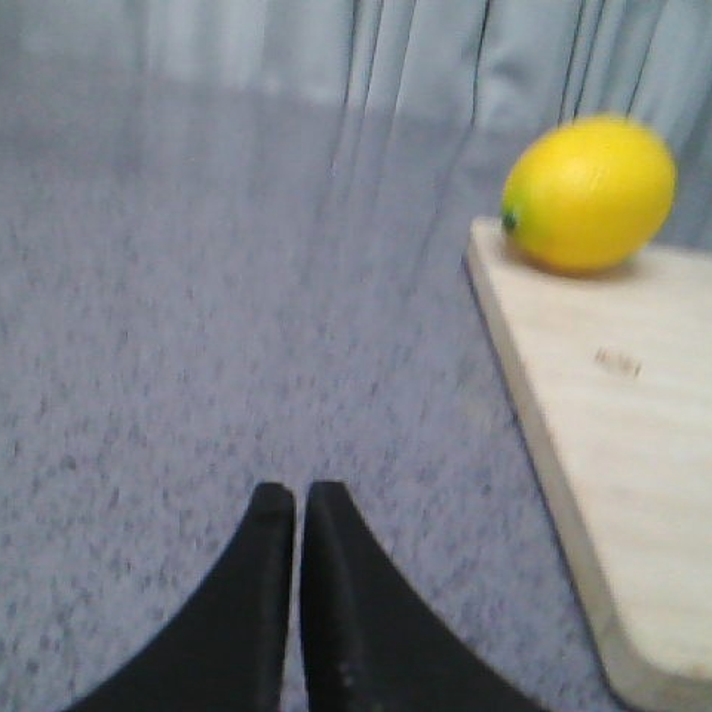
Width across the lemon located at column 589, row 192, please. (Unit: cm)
My estimate is 8.3 cm.
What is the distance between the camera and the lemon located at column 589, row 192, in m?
Estimated at 0.333 m.
